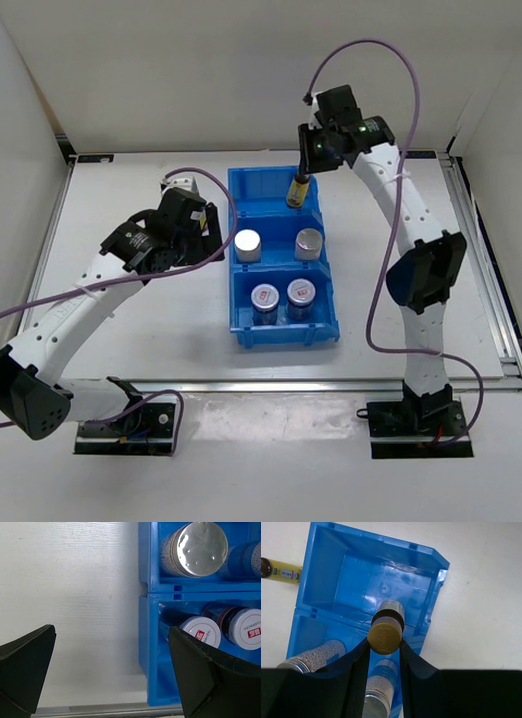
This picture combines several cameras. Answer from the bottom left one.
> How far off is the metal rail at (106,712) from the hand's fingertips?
Close to 300 mm.
